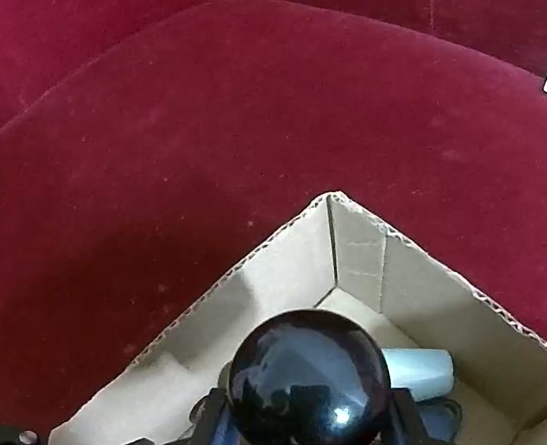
more remote of the point at (504, 301) and the point at (118, 226): point at (118, 226)
the glossy black ball near (310, 397) depth estimate (centimetres): 9.3
depth at the point at (135, 81) (centimetres): 40.3
